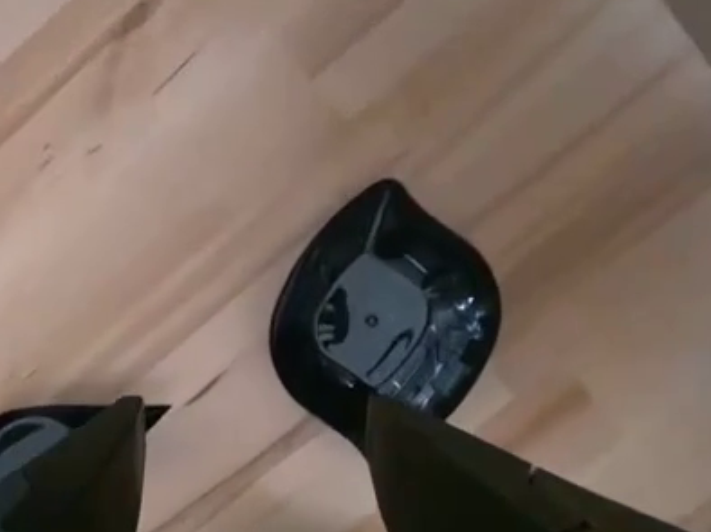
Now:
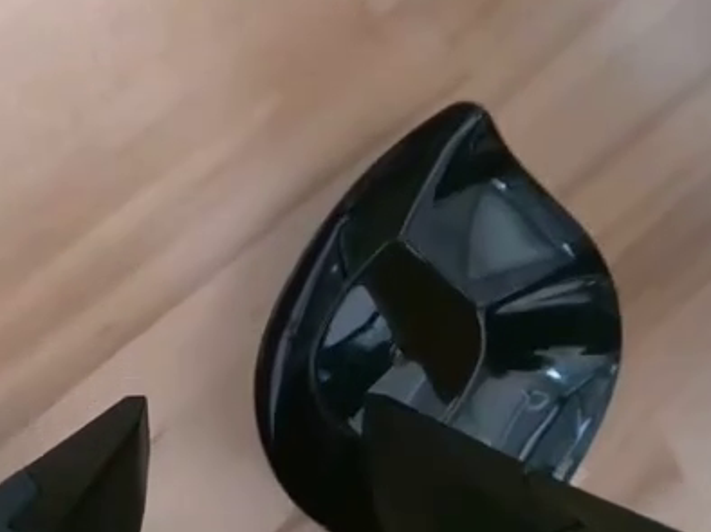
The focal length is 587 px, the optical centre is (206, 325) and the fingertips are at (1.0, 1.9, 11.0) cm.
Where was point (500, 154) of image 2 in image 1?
[413, 208]
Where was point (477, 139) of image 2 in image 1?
[396, 201]
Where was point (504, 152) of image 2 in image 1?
[415, 207]
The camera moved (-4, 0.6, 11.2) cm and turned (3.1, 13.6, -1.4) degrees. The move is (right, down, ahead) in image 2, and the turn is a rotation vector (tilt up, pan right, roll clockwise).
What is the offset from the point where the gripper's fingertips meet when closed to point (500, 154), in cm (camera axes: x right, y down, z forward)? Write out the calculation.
Match in image 1: (413, 208)
Lens distortion: small
Corrected for the turn = (413, 208) rotated by (-3.1, -13.6, 1.4) degrees = (267, 249)
Shift in x = 267 - 500 = -233 px
Pixels from centre = 267 - 206 = 61 px
Depth = (focal length * move right - pixels from centre * move ahead) / shift = (587 * (-4) - 61 * 11.2) / (-233) = (-2348 - 683.2) / (-233) = -3031.2 / (-233) = 13.0 cm
Right of the camera = (x - centre x) * depth / focal length = (500 - 206) * 13.0 / 587 = 6.5 cm
Down from the camera = (y - centre y) * depth / focal length = (154 - 325) * 13.0 / 587 = -3.8 cm
From the fingertips = (right, down, depth) - fingertips = (6.5, -3.8, 13.0) - (1.0, 1.9, 11.0) = (5.5, -5.7, 2.0) cm
Between the fingers? no
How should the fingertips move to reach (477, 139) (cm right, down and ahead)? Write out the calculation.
Match in image 1: (396, 201)
Lens distortion: small
Corrected for the turn = (396, 201) rotated by (-3.1, -13.6, 1.4) degrees = (252, 242)
Shift in x = 252 - 477 = -225 px
Pixels from centre = 252 - 206 = 46 px
Depth = (focal length * move right - pixels from centre * move ahead) / shift = (587 * (-4) - 46 * 11.2) / (-225) = (-2348 - 515.2) / (-225) = -2863.2 / (-225) = 12.7 cm
Right of the camera = (x - centre x) * depth / focal length = (477 - 206) * 12.7 / 587 = 5.9 cm
Down from the camera = (y - centre y) * depth / focal length = (139 - 325) * 12.7 / 587 = -4.0 cm
From the fingertips = (right, down, depth) - fingertips = (5.9, -4.0, 12.7) - (1.0, 1.9, 11.0) = (4.9, -5.9, 1.7) cm
Between the fingers? no
